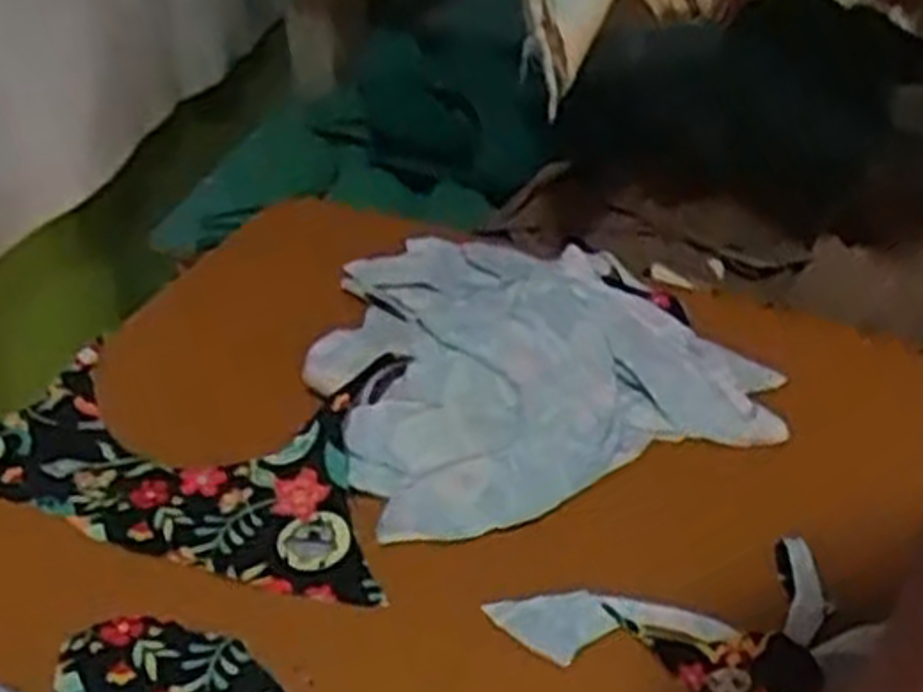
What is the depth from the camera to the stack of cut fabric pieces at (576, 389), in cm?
55.5
